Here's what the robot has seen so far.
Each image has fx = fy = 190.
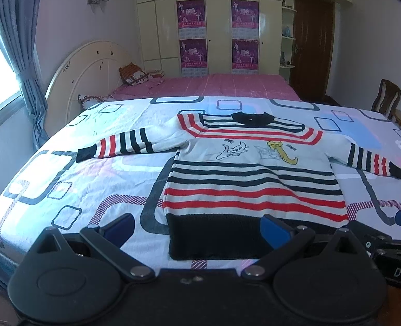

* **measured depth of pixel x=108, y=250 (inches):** 3
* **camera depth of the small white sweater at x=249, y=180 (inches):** 16
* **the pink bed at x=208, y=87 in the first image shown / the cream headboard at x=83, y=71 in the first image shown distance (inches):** 45
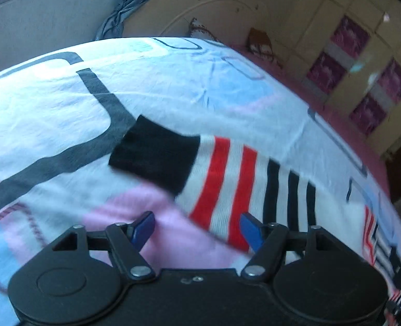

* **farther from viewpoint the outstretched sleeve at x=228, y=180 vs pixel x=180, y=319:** outstretched sleeve at x=228, y=180
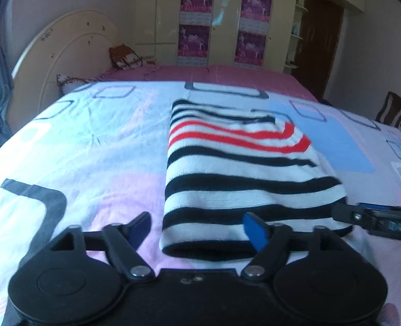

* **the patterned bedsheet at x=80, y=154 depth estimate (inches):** 10
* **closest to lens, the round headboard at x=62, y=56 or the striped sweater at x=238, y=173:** striped sweater
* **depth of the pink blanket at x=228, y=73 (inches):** 63
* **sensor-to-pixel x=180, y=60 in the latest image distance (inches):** 89
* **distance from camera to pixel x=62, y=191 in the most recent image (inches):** 8
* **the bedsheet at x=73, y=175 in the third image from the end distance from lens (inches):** 18
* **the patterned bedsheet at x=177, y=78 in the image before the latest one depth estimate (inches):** 10
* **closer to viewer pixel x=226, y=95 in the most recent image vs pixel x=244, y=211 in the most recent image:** pixel x=244, y=211 in the most recent image
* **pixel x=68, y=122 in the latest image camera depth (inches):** 13
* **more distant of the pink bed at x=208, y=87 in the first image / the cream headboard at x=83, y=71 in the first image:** pink bed
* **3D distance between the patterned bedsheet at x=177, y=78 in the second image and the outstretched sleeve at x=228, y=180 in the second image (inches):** 6
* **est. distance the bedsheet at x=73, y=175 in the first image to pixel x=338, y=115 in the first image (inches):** 42
